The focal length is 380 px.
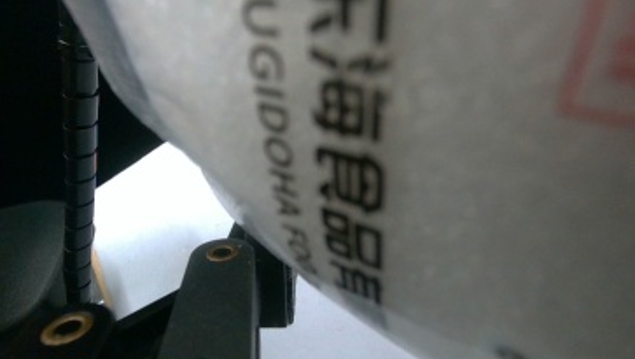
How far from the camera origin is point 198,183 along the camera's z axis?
319mm

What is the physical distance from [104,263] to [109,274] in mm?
14

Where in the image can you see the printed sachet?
[441, 139]

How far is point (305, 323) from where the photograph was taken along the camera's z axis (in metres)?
0.208

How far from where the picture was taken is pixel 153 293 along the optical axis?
255 mm

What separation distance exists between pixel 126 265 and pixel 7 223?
91 mm

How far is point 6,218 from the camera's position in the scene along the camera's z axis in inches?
8.08

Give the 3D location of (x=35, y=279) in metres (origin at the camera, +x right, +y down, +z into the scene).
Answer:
(-0.126, 0.045, 0.170)

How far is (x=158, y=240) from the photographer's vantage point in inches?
11.31

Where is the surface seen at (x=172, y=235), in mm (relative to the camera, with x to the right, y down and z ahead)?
(-109, 42, 287)

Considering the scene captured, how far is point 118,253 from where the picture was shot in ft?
0.957

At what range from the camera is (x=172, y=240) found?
28.3 cm

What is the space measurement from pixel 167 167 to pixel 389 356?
10.17 inches

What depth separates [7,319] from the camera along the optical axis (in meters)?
0.156
